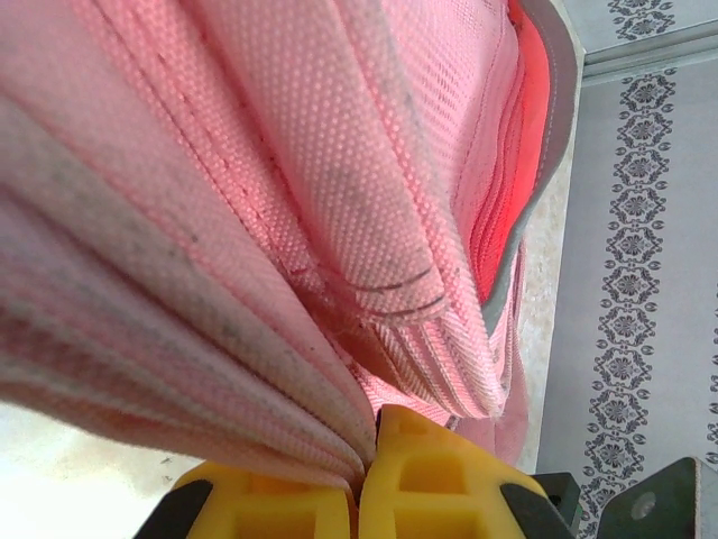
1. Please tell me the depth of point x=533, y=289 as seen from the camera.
About 53.5 cm
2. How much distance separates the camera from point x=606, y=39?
About 66.8 cm
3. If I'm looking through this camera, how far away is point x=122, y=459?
About 18.4 cm
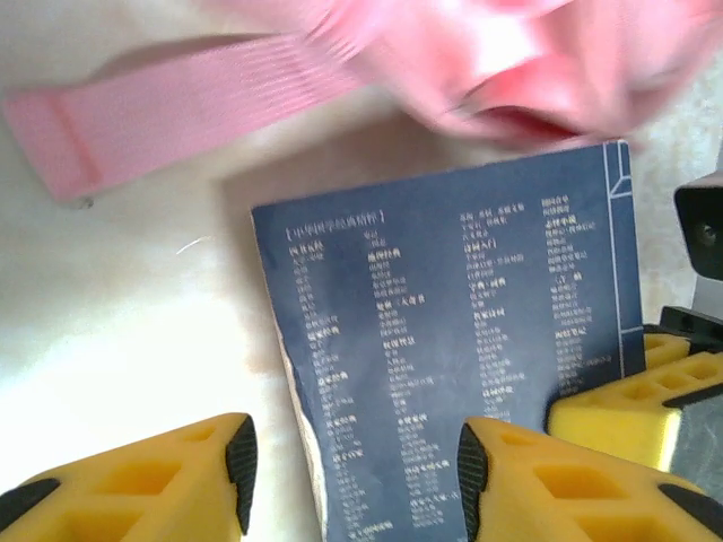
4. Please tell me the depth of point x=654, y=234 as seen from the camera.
About 42.7 cm
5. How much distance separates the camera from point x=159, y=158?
About 13.2 cm
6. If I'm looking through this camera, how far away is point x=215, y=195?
About 14.5 cm
